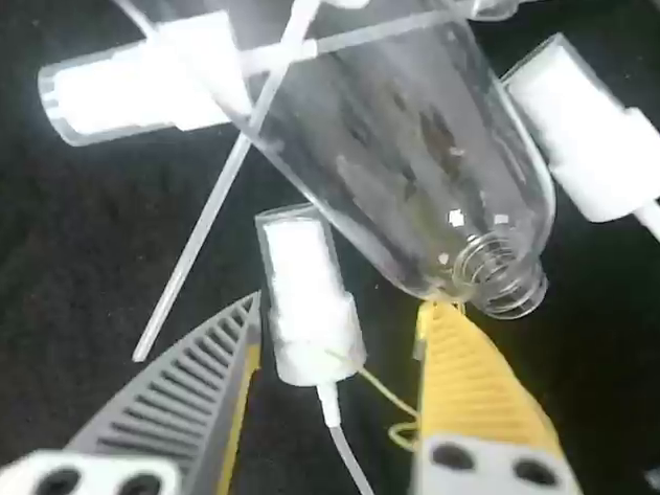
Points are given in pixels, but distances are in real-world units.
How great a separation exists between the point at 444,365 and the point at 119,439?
0.212 feet

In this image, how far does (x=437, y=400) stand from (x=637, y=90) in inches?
3.97

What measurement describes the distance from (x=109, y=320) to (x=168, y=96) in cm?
6.5

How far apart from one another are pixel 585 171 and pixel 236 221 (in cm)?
8.8

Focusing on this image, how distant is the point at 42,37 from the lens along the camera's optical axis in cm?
11.7

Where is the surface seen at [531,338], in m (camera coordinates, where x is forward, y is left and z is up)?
(0.140, -0.058, -0.026)

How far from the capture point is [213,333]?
0.111 metres

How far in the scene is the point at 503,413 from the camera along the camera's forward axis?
89mm

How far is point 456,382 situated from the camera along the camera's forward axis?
3.86 inches

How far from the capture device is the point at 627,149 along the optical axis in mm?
114

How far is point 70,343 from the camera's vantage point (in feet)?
0.433

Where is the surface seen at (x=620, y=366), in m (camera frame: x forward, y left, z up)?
(0.143, -0.085, -0.035)

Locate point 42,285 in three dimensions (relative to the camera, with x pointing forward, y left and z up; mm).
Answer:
(129, 79, -10)

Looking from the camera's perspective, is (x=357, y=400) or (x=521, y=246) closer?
(x=521, y=246)

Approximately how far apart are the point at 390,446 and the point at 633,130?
0.350 ft

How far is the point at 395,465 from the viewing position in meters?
0.146

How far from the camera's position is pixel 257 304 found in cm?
12.1

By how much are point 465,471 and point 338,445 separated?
2.86 inches

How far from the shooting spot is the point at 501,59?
0.412 feet
